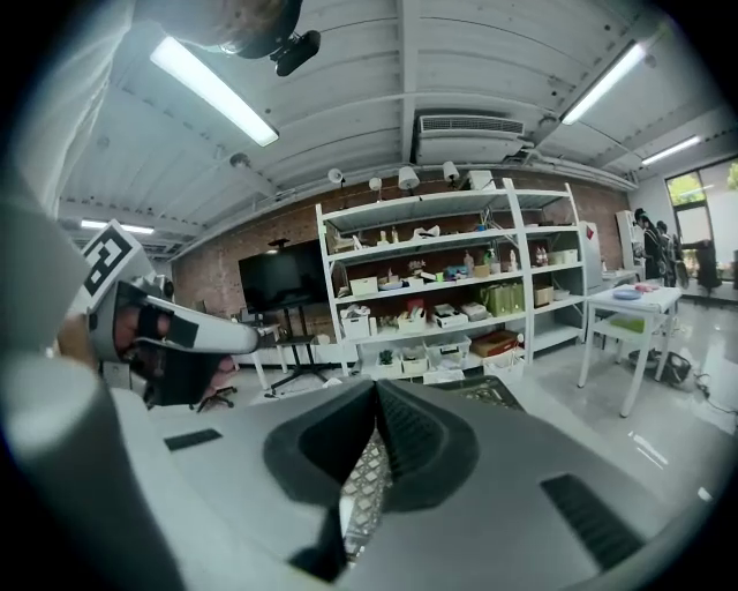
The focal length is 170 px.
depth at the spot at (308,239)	2.31 metres
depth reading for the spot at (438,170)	2.04 metres
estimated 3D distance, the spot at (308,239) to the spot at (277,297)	0.93 metres
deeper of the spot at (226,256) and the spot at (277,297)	the spot at (226,256)
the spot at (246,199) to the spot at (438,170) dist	3.09 metres
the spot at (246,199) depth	2.36 metres
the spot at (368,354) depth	2.23 metres
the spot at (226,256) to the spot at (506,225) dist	4.52 metres
